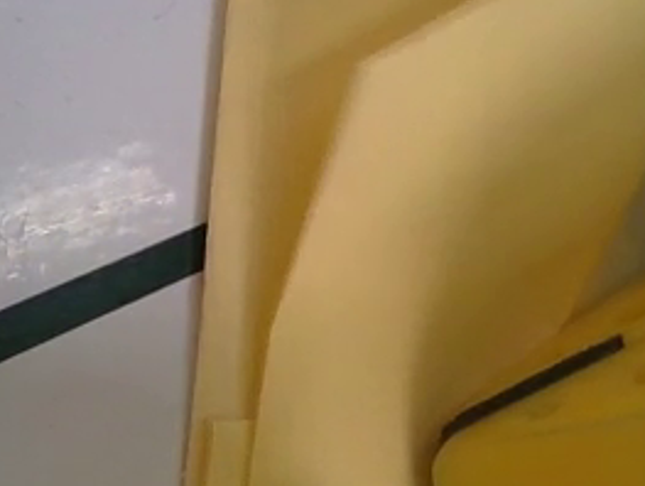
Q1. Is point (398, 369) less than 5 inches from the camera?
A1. Yes.

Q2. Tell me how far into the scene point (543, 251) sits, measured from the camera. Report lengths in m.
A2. It's roughly 0.113 metres from the lens.

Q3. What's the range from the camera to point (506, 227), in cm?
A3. 10.8 centimetres, roughly.

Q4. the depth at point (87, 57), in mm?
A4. Somewhere near 85 millimetres.

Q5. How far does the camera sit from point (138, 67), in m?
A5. Depth: 0.088 metres.

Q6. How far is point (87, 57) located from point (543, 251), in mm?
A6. My estimate is 57 millimetres.

